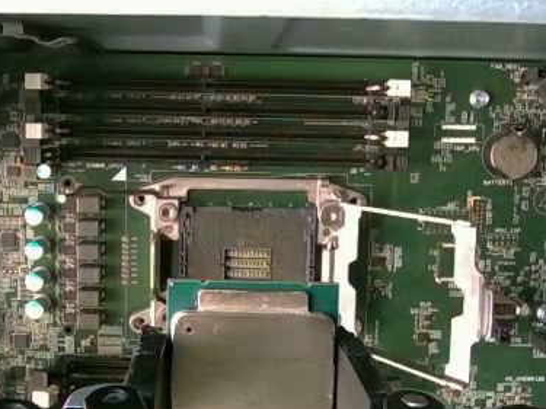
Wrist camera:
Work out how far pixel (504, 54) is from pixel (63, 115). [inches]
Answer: 7.3 in
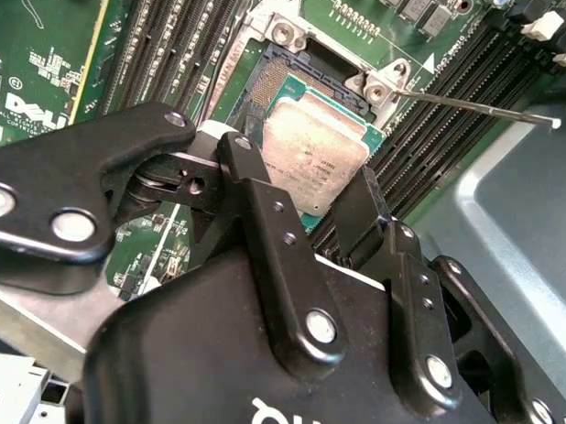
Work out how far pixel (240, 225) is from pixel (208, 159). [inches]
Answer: 1.2 in
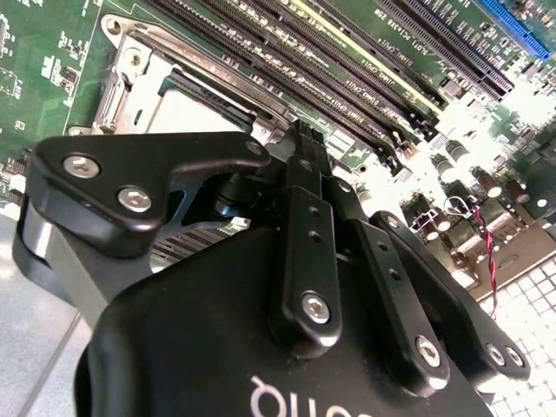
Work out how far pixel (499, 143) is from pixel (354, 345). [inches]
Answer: 5.6 in
